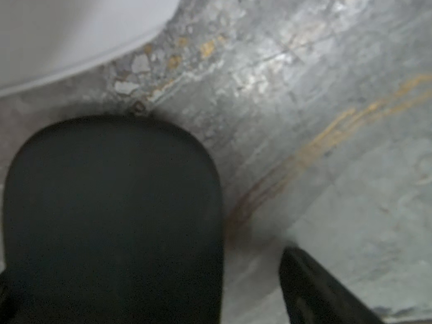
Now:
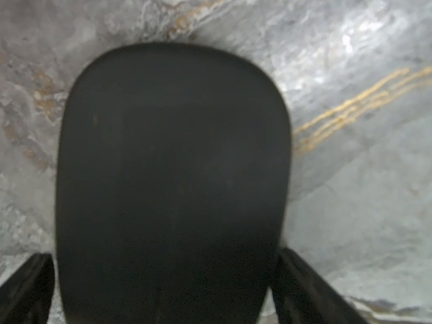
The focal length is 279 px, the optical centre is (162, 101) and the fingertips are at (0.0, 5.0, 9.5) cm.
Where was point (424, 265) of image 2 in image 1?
[410, 271]
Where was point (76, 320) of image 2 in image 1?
out of view
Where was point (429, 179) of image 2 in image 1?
[396, 197]
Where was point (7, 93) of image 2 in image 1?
out of view
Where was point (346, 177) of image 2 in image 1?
[319, 209]
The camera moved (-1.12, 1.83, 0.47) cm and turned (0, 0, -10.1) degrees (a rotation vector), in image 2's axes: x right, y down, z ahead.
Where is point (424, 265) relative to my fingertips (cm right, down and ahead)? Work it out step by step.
In image 1: (410, 271)
Lens distortion: small
Without the rotation = (410, 271) rotated by (0, 0, 10.1) degrees = (376, 312)
Parallax in x = 376 - 424 = -48 px
Pixels from centre = 376 - 162 = 214 px
Depth = (focal length * move right - pixels from centre * move ahead) / parallax = (279 * (-1.12) - 214 * 0.47) / (-48) = (-312.48 - 100.58) / (-48) = -413.06 / (-48) = 8.6 cm
Right of the camera: about 8.1 cm
Down from the camera: about 4.7 cm
From the fingertips = (right, down, depth) - fingertips = (8.1, 4.7, 8.6) - (0.0, 5.0, 9.5) = (8.1, -0.3, -0.9) cm
If I closed now, would that point be between the fingertips? no
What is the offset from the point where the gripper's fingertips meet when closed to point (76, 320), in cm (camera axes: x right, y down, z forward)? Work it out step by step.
In image 1: out of view, so can't triangulate
Depth by eye: about 8.4 cm
Right of the camera: about -2.6 cm
Down from the camera: about 6.2 cm
From the fingertips = (right, down, depth) - fingertips = (-2.6, 6.2, 8.4) - (0.0, 5.0, 9.5) = (-2.6, 1.2, -1.1) cm
If I closed now, would that point be between the fingertips? maybe
